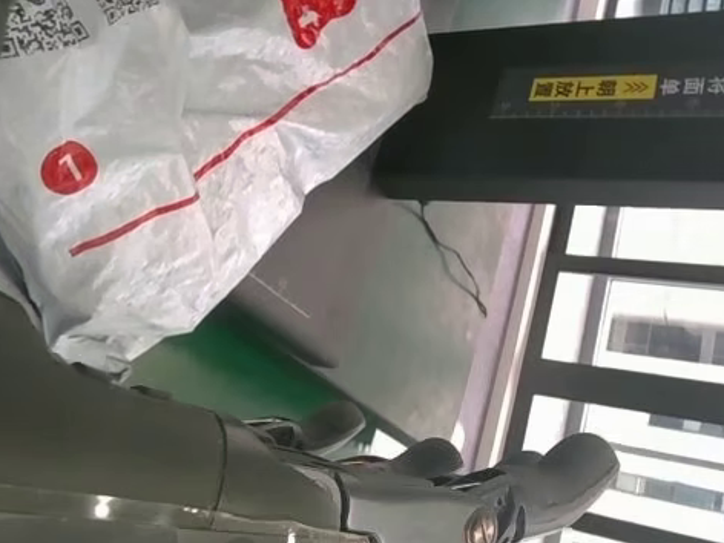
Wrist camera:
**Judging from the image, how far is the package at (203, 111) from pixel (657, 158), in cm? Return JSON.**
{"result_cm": 29.8}

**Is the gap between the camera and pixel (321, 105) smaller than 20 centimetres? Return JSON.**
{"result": false}

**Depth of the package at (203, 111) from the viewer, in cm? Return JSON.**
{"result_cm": 31.1}

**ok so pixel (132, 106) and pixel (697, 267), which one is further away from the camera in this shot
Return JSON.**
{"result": "pixel (697, 267)"}

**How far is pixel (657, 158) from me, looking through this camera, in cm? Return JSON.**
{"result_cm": 43.2}

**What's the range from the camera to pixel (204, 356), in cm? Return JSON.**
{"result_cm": 52.0}

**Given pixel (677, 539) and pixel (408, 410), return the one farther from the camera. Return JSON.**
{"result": "pixel (677, 539)"}

